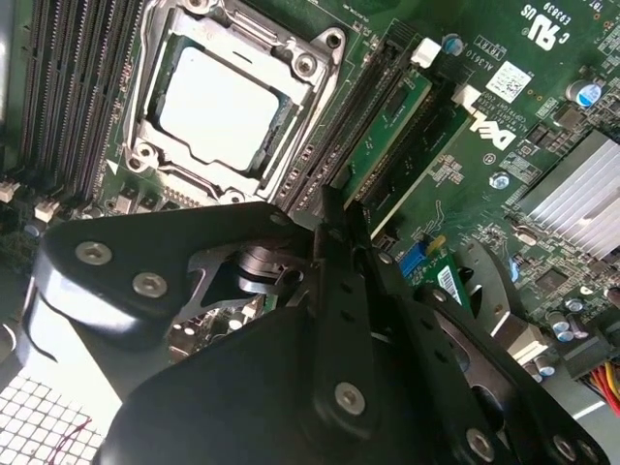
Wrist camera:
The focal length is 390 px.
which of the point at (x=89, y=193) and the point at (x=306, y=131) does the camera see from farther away The point at (x=89, y=193).
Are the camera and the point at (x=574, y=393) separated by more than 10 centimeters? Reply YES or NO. YES.
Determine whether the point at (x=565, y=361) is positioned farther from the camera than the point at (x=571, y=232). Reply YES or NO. YES.
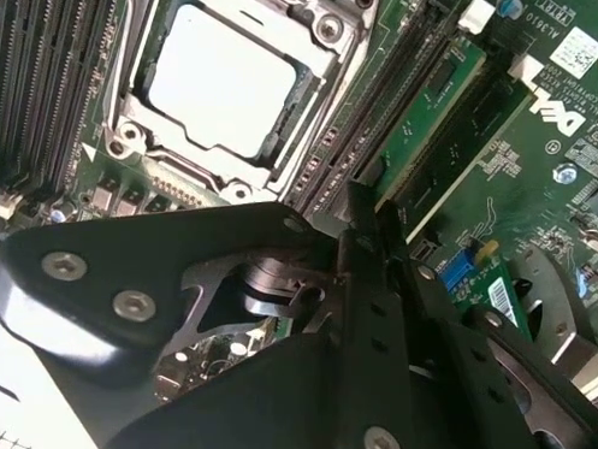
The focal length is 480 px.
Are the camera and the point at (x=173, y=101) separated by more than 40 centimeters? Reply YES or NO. NO.
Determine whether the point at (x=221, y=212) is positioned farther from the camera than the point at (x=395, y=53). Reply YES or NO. NO.
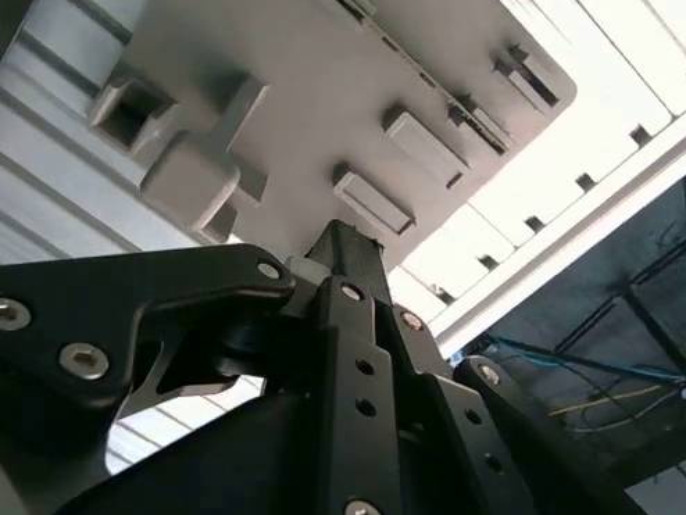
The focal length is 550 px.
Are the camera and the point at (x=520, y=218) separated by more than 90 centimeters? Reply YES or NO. NO.
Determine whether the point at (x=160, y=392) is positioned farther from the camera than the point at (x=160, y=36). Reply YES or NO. NO.
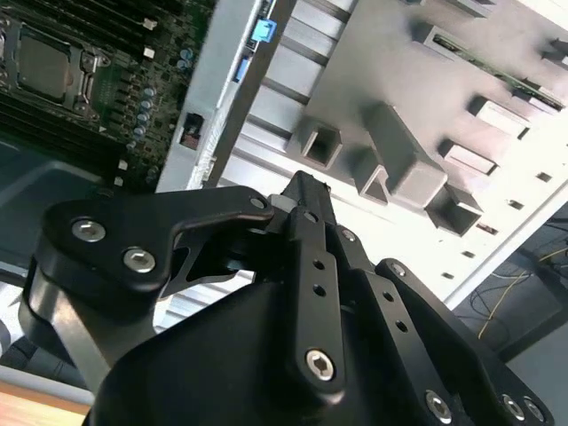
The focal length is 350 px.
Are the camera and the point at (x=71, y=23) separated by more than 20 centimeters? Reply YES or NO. YES.
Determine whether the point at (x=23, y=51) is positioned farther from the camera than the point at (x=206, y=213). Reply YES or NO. YES.
